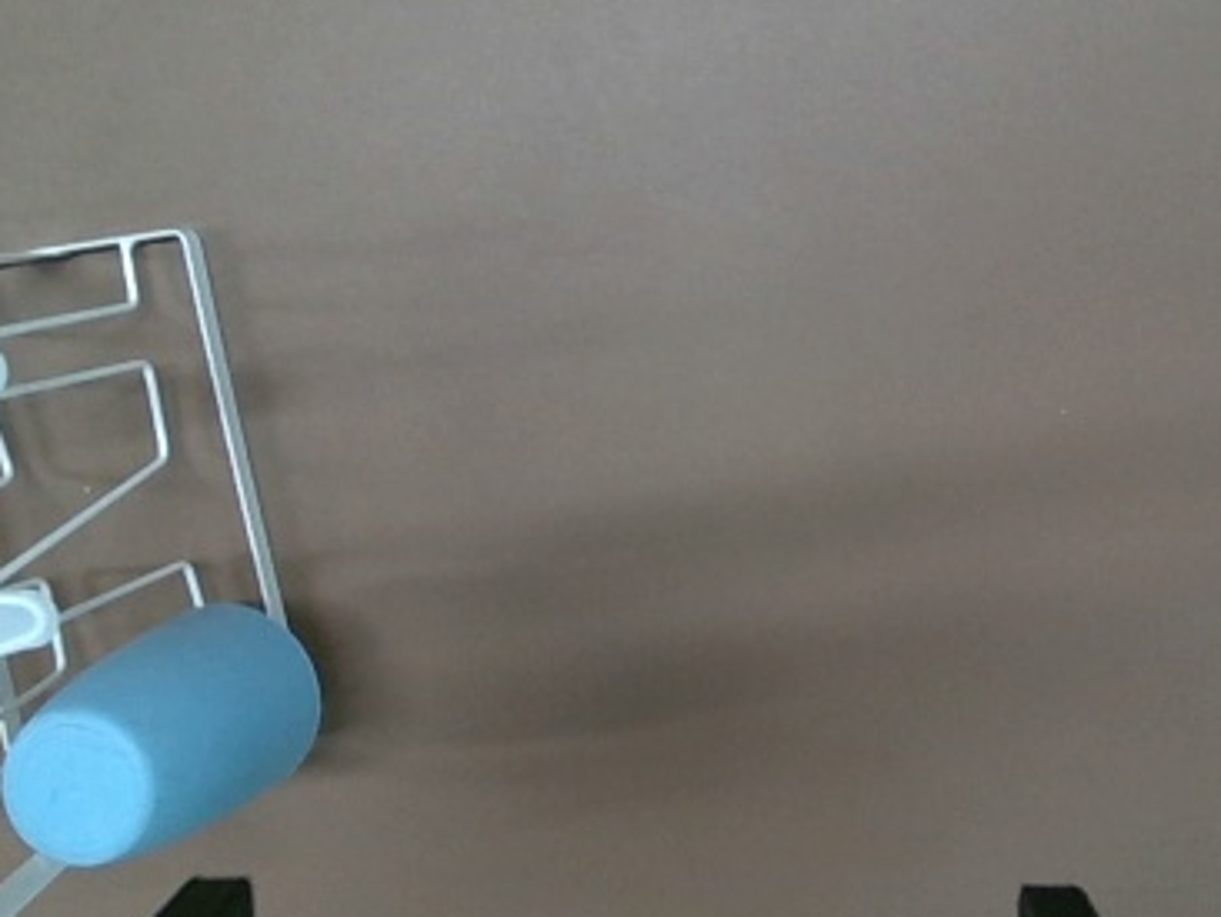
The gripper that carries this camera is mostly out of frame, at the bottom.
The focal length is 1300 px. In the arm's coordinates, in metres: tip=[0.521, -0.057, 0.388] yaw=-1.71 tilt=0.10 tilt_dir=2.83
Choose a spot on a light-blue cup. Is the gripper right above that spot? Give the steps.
Light-blue cup: pixel (161, 738)
Spot straight below the gripper: (716, 390)
Gap right in the picture ≈ -0.180 m
Gap up in the picture ≈ -0.089 m
Picture right, in the arm's axes = (cos(yaw), sin(yaw)) = (cos(-1.71), sin(-1.71)) = (-0.139, -0.990)
Picture up, in the arm's axes = (-sin(yaw), cos(yaw)) = (0.990, -0.139)
Move = gap right * picture right + gap up * picture up = -0.180 * (-0.139, -0.990) + (-0.089) * (0.990, -0.139) = (-0.063, 0.191) m
New position = tip + move = (0.521, -0.057) + (-0.063, 0.191) = (0.458, 0.134) m
Distance to move = sqrt((-0.063)^2 + 0.191^2) = 0.201 m
Lined up (within 0.02 m)? 0.201 >= 0.02, so no
